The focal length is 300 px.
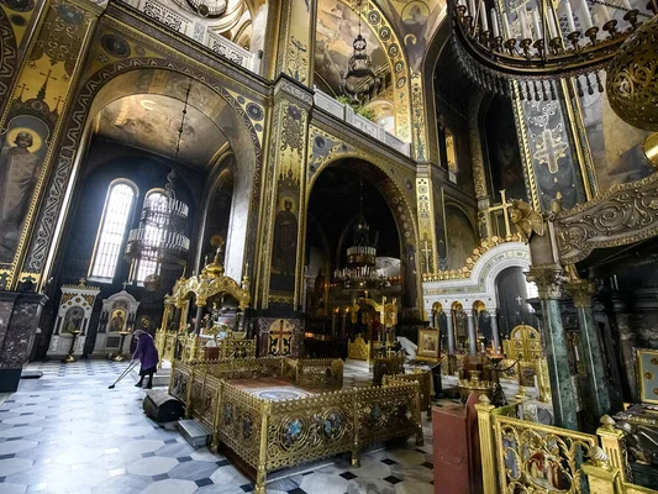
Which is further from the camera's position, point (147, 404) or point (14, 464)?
point (147, 404)

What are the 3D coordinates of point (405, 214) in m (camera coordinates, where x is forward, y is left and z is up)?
(12.10, -3.00, 1.31)

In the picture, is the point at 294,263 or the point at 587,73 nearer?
the point at 587,73

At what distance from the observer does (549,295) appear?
2488 millimetres

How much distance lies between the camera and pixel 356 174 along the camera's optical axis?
13.1 m

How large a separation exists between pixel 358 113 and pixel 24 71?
10.1 metres

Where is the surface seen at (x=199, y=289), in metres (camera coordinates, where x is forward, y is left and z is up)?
(6.76, 3.00, -0.98)

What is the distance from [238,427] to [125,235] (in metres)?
12.9

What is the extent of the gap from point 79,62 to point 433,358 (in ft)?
32.4

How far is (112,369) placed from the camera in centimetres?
855

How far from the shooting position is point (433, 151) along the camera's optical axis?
13465mm

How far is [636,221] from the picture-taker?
7.21ft

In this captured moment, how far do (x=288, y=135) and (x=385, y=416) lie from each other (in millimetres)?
7452

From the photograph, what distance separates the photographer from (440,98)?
15278 millimetres

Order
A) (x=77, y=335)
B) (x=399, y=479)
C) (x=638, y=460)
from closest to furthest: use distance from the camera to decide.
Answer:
(x=638, y=460) → (x=399, y=479) → (x=77, y=335)

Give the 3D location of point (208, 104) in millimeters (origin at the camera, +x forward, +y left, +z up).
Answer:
(8511, 3524, 4129)

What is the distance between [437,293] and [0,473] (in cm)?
1043

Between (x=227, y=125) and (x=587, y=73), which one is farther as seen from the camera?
(x=227, y=125)

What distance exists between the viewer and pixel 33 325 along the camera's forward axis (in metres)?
4.77

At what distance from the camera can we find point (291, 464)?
9.14 feet

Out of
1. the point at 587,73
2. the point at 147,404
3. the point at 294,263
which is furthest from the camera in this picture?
the point at 294,263

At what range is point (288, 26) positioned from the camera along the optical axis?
30.6 ft

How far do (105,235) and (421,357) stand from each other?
1327 cm
